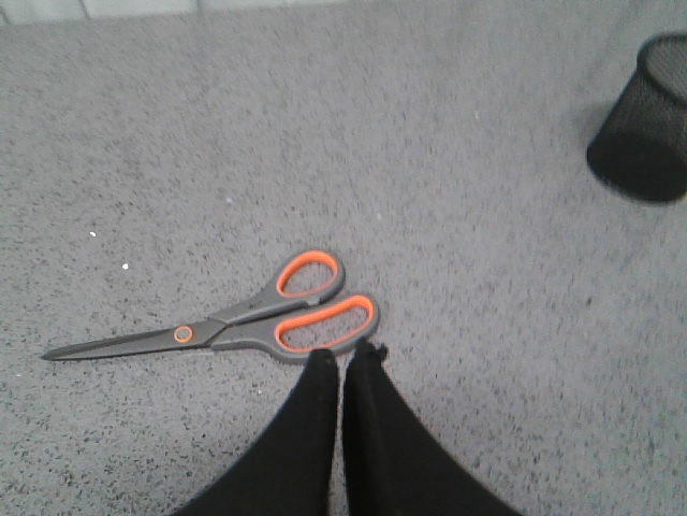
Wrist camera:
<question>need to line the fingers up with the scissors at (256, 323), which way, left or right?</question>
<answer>To line up with the scissors at (256, 323), the gripper must shift left.</answer>
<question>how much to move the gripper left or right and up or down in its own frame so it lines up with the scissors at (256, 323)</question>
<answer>The sideways and vertical offset from the gripper's axis to the scissors at (256, 323) is 5.2 cm left and 9.4 cm down.</answer>
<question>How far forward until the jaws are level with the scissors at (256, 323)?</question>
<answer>In the gripper's forward direction, the gap from the tips to the scissors at (256, 323) measures 19.3 cm.</answer>
